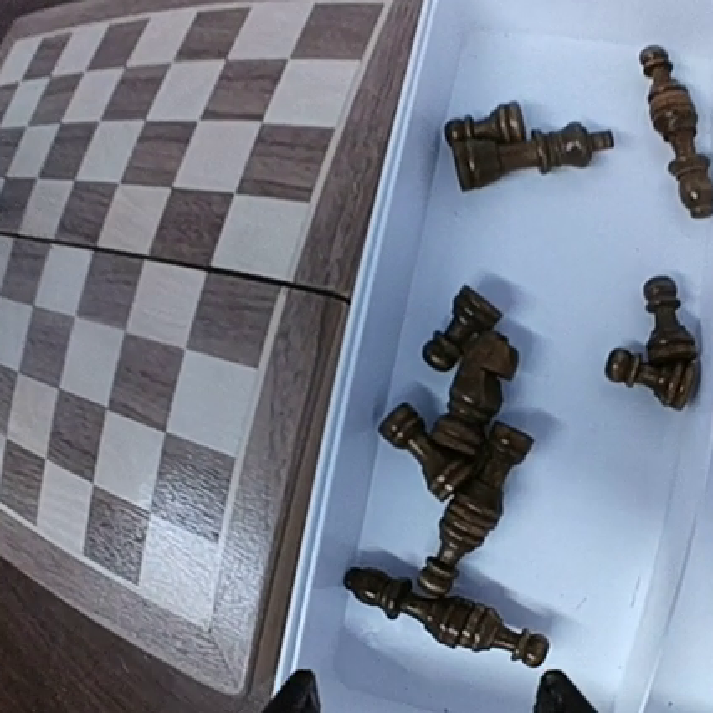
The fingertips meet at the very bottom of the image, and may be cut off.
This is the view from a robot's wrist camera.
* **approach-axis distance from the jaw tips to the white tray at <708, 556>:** 6.6 centimetres
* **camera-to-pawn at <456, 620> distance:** 16.5 centimetres
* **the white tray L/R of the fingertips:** Right
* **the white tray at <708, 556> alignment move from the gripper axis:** Right: 9.2 centimetres; down: 2.5 centimetres
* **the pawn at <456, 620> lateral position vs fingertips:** Right: 1.0 centimetres
